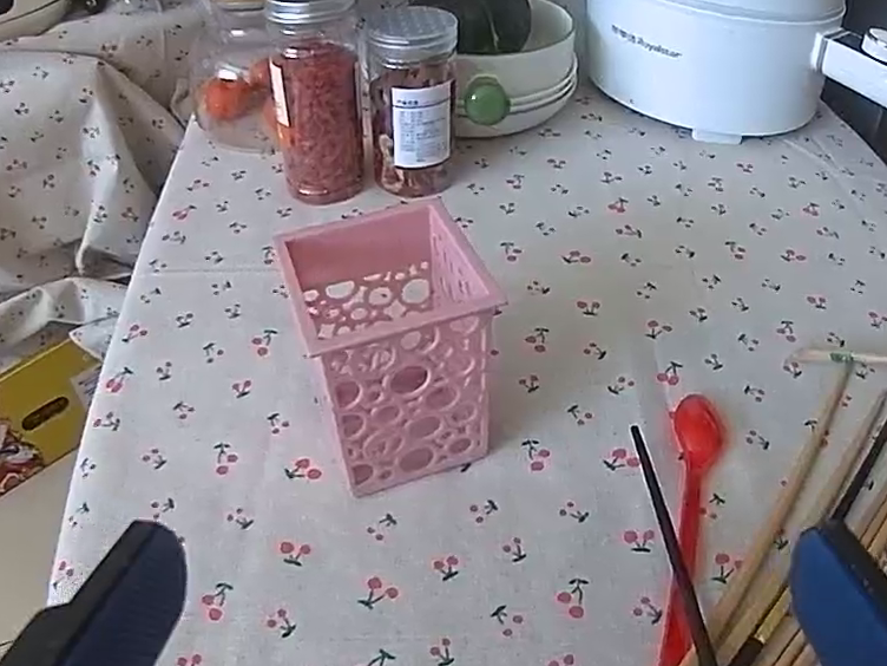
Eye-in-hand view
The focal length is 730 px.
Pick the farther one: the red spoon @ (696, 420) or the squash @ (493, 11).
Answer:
The squash.
